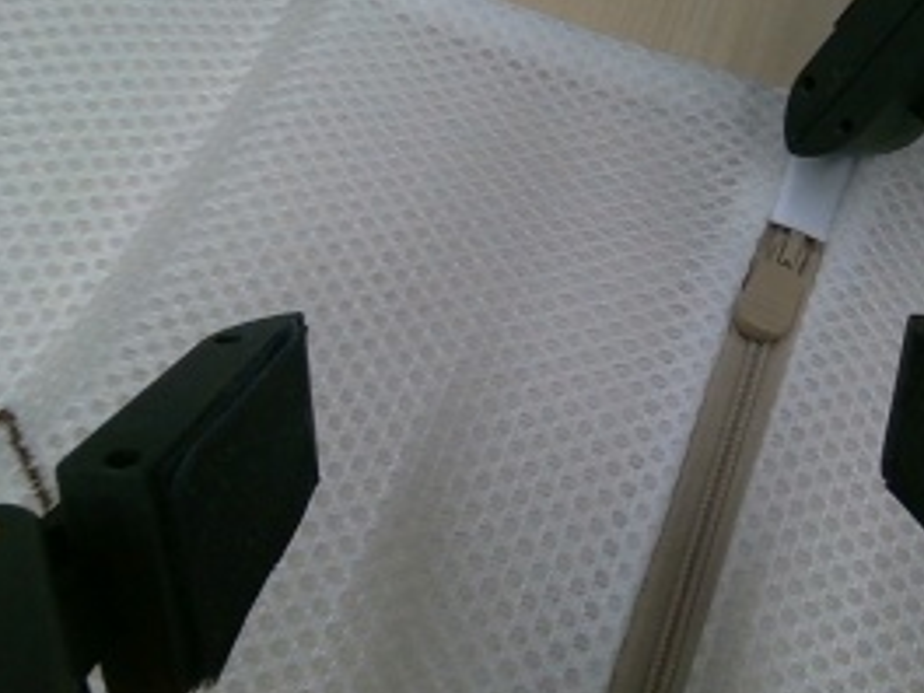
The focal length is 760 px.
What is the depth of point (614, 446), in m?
0.14
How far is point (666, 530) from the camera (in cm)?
13.2
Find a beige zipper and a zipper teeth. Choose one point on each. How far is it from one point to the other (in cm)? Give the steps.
Beige zipper: pixel (673, 600), depth ≈ 12.8 cm
Zipper teeth: pixel (694, 558), depth ≈ 13.1 cm
Difference across the image ≈ 0.8 cm
Depth difference = 13.1 − 12.8 = 0.3 cm
Distance = √(difference across the image² + depth difference²) = √(0.8² + 0.3²) = 0.9 cm
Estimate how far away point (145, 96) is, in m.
0.15
